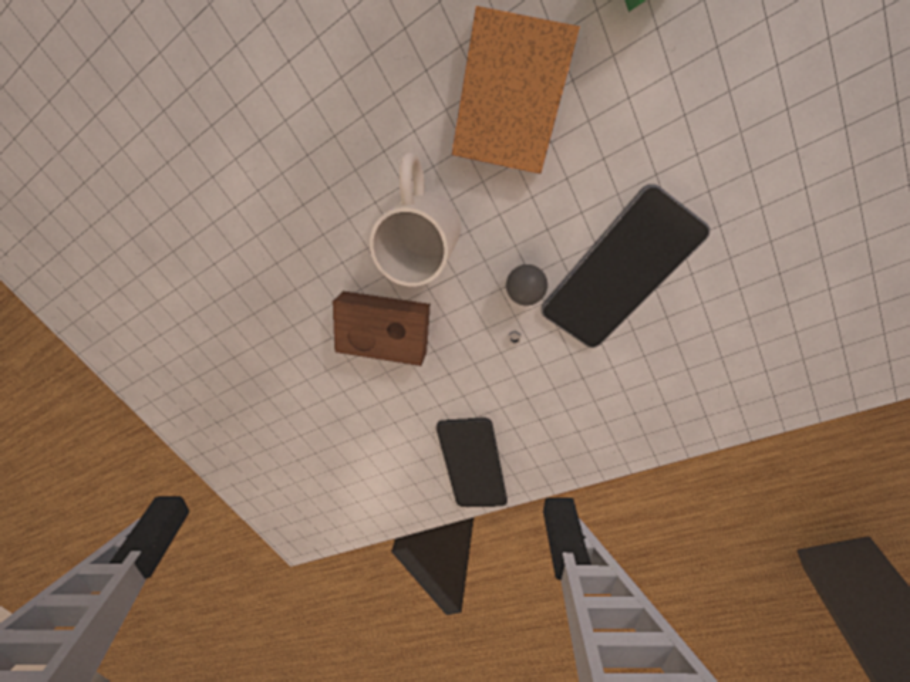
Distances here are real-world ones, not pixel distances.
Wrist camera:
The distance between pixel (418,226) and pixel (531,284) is 4.8 inches.
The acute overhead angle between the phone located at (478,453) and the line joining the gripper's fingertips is 79 degrees.
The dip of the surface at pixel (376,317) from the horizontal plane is 0 degrees.
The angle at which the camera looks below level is 61 degrees.
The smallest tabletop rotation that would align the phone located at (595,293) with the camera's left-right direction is 57 degrees.
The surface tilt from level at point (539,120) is 0 degrees.
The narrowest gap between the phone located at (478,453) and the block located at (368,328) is 3.7 inches.
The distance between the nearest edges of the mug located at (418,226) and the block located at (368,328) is 1.9 inches.
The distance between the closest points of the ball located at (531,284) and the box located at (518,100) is 3.1 inches.
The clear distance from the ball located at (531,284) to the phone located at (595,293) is 0.5 inches.
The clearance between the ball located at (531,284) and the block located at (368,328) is 3.3 inches.
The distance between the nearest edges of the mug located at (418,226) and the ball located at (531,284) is 2.3 inches.
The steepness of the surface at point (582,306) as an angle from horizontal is 0 degrees.
